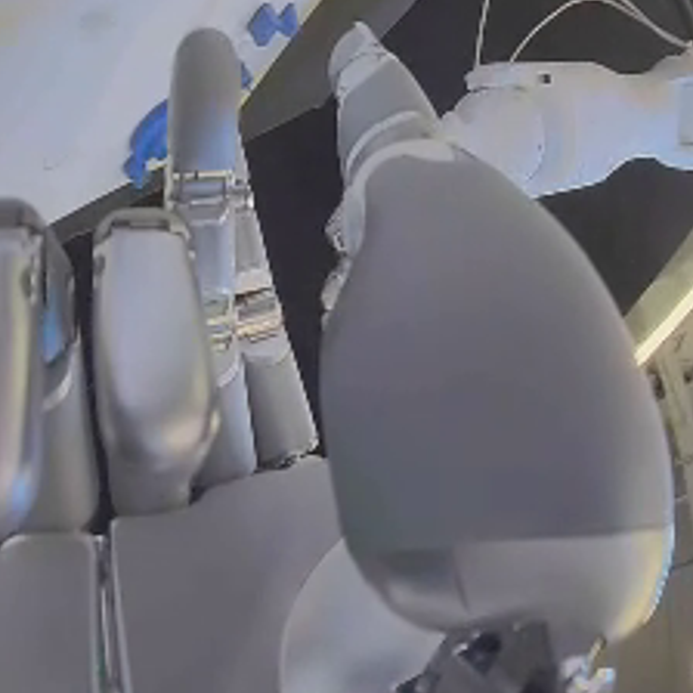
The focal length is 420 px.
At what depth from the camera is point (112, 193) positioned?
347 millimetres

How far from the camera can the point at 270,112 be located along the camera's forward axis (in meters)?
0.57

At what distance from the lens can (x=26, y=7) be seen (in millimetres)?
110

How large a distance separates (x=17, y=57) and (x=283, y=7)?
0.712 ft

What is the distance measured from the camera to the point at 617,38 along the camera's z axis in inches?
22.81

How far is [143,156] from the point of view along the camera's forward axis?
0.30 meters

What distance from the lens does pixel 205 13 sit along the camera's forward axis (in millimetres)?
217

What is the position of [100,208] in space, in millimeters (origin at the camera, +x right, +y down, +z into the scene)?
(-239, -97, 348)

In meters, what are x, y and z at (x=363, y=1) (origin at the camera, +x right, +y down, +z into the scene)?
(0.025, -0.345, 0.444)

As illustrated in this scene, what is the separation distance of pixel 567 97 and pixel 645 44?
0.46 m

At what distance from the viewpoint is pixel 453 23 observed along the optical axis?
2.157 feet

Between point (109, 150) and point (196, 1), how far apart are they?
0.424 feet

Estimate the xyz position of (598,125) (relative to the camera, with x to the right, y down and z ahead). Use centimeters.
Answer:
(26.8, -16.9, 36.1)

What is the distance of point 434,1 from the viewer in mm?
648

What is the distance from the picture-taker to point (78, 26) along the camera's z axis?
5.66 inches

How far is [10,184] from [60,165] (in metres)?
0.04

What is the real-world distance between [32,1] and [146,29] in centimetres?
8.6
